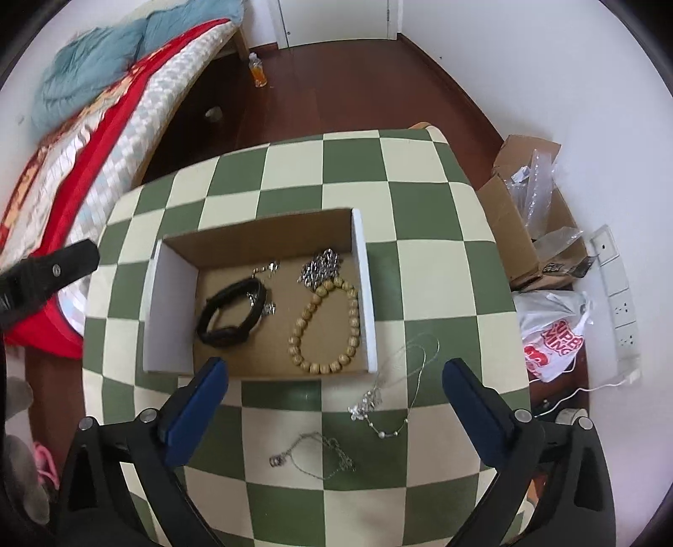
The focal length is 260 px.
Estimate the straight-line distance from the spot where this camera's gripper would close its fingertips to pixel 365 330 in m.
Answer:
0.034

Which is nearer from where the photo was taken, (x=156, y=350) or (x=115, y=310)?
(x=156, y=350)

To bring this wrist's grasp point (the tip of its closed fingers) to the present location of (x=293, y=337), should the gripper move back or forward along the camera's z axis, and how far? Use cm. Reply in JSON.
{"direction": "forward", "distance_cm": 9.4}

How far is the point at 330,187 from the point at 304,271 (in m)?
0.105

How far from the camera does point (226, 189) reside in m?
0.292

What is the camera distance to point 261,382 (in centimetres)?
21.8

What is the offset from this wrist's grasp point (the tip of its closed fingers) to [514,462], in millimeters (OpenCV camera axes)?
(48, 11, -84)

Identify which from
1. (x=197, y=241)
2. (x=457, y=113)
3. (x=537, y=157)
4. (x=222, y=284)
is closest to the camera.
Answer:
(x=197, y=241)

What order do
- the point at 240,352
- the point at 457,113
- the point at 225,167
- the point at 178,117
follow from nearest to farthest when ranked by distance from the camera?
the point at 240,352 → the point at 225,167 → the point at 457,113 → the point at 178,117

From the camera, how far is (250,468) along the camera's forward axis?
191mm

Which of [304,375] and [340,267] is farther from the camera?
[340,267]

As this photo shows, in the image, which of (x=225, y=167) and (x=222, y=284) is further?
(x=225, y=167)

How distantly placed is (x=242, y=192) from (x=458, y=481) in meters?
0.393

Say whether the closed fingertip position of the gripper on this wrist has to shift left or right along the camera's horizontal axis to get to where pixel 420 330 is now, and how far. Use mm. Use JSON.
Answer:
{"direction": "right", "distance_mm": 77}

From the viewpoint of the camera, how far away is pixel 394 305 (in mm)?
232

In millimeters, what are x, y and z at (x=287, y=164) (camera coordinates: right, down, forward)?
(-58, -152, 296)

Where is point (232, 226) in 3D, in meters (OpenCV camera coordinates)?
(-0.081, -0.048, 0.192)

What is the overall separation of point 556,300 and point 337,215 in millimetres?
617

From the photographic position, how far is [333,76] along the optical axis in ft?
3.592

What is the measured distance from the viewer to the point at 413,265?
0.243m

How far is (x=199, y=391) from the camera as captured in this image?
8.0cm

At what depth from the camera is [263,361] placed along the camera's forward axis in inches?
8.80

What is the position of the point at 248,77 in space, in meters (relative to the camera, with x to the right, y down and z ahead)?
(-0.548, -1.329, 1.187)

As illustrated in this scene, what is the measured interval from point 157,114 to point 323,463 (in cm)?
81.9

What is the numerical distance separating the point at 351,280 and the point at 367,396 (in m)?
0.106

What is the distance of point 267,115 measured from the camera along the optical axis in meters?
0.999

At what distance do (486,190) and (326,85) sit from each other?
1020 mm
